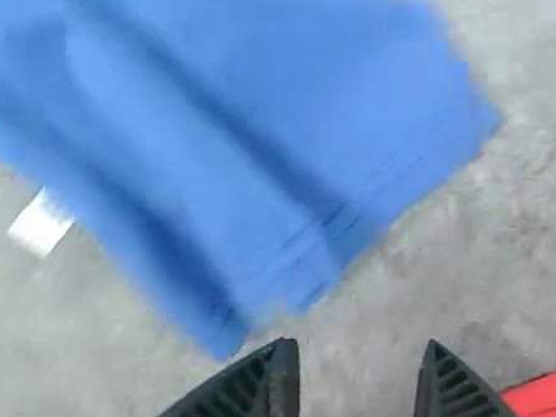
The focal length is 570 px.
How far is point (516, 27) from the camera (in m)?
0.214
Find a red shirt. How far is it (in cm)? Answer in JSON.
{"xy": [554, 402], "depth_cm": 24.8}
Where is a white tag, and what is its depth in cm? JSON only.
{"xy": [42, 222], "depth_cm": 19.6}
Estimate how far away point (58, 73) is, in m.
0.184
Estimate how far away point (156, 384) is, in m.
0.220
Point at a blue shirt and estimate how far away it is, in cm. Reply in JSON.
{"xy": [203, 126], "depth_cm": 19.8}
